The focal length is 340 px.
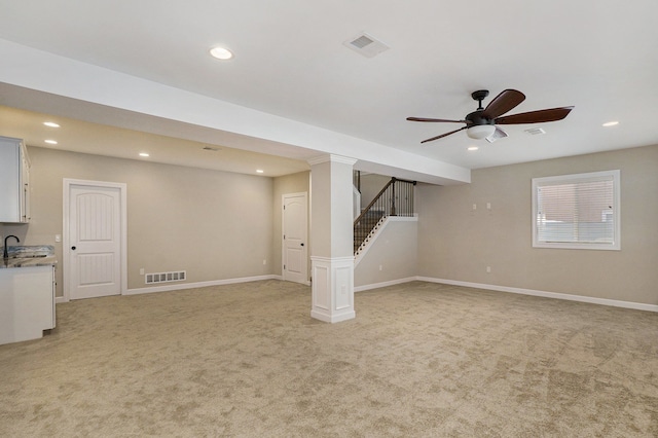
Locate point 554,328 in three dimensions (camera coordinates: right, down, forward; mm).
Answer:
(2923, 1418, 4441)

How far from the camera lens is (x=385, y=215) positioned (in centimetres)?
829

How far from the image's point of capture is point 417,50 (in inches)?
100.0

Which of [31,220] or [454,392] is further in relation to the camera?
[31,220]

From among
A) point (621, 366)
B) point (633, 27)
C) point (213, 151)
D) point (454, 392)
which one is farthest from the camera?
point (213, 151)

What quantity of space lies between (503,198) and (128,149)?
7108mm

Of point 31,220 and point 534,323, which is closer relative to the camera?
point 534,323

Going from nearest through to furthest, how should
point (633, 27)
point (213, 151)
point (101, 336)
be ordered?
point (633, 27)
point (101, 336)
point (213, 151)

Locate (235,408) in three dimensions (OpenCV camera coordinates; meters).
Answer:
(-0.68, 1.39, 2.51)

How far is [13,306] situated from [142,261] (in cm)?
275

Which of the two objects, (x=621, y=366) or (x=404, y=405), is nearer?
(x=404, y=405)

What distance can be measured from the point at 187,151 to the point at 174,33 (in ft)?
12.5

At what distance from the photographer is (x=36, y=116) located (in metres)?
4.02

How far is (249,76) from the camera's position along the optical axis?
9.69 feet

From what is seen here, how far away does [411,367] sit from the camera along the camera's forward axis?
323 centimetres

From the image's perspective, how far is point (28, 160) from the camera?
5117 millimetres

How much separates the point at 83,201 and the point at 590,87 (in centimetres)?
752

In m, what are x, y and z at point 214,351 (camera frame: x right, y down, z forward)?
(-1.21, 1.40, 3.62)

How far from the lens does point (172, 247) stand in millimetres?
7051

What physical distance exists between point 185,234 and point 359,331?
4603mm

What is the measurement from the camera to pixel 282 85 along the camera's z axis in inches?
124

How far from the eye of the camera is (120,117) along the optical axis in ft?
10.3

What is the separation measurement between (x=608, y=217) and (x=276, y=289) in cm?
614
